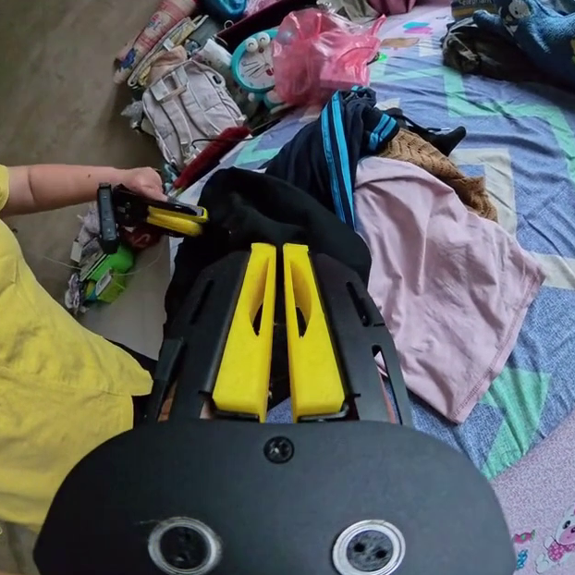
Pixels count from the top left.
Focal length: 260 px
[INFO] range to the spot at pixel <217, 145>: 71 centimetres
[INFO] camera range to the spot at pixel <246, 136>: 70 centimetres
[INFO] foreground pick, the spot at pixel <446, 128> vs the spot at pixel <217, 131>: The spot at pixel <446, 128>
